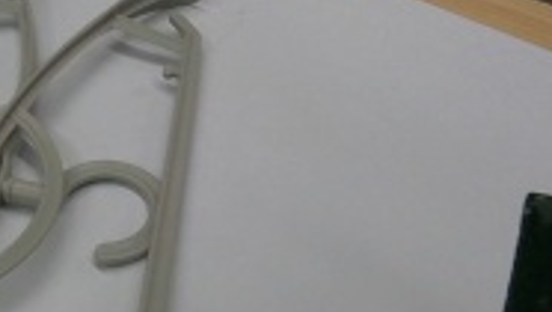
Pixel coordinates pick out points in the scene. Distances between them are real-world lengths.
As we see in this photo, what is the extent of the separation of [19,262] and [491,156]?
0.247m

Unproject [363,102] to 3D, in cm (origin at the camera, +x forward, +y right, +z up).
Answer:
(38.6, 4.8, 3.0)

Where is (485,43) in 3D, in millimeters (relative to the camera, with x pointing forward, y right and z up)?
(442, 130, 71)

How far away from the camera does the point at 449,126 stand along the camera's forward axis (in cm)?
37.9

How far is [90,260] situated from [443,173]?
18.5 cm

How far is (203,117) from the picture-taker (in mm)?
362

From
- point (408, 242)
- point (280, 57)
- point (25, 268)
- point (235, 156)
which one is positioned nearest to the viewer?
point (25, 268)

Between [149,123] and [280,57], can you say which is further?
[280,57]

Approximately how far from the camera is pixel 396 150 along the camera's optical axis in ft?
1.179

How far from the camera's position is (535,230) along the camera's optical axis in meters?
0.095

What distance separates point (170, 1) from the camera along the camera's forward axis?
0.434 m

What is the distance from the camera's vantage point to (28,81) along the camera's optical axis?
33.6 cm

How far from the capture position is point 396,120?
1.237ft

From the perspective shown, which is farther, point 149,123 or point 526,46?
point 526,46

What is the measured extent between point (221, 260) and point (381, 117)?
13.8 cm

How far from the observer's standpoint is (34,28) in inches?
15.54

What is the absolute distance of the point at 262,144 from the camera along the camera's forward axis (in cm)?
35.2

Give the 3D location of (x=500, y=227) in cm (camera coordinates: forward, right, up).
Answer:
(32.8, 10.4, -3.4)

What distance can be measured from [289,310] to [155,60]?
0.189 metres

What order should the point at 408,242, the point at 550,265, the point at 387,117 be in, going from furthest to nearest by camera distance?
the point at 387,117 > the point at 408,242 > the point at 550,265

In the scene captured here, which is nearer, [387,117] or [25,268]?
[25,268]

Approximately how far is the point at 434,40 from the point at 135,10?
193 millimetres

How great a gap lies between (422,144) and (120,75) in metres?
0.177
